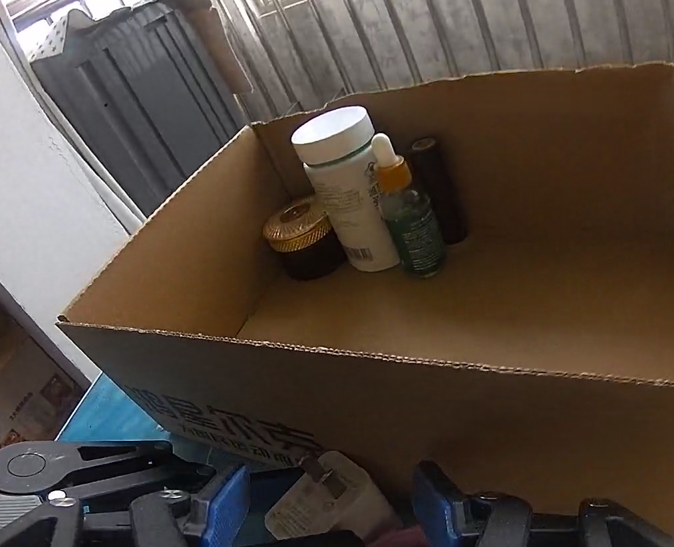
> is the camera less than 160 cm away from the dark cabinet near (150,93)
Yes.
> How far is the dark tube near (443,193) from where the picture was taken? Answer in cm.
Approx. 30.1 cm.
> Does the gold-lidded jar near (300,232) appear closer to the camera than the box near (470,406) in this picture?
No.
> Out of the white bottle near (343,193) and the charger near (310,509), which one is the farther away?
The white bottle.
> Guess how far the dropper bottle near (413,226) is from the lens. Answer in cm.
Approx. 29.1 cm.
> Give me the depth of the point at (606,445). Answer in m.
Approx. 0.108 m.
